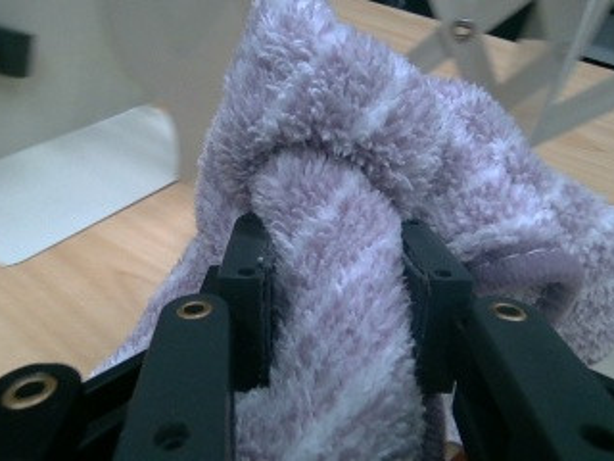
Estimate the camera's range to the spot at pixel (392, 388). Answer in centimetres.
Approximately 7.3 cm
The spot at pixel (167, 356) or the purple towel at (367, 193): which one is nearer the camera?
The spot at pixel (167, 356)
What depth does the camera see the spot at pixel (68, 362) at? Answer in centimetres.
Approximately 16.1 cm
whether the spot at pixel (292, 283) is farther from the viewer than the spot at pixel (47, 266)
Nope
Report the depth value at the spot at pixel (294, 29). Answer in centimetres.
Approximately 9.3 cm
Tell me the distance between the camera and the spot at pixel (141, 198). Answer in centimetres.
Approximately 22.9 cm
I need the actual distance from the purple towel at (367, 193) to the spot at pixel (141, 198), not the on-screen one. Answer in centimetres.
Approximately 17.3 cm
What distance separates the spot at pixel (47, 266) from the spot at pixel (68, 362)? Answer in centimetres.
Approximately 5.5 cm
